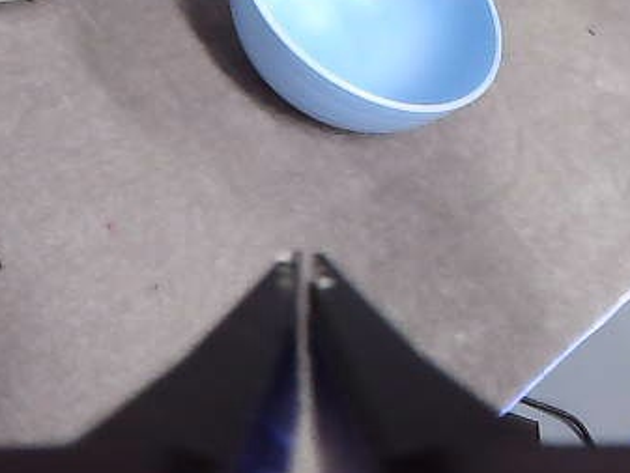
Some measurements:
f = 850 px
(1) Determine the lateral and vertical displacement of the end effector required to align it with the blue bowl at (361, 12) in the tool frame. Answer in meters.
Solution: 0.030 meters right and 0.035 meters down.
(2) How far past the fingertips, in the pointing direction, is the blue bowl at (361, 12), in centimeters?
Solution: 32.1 centimeters.
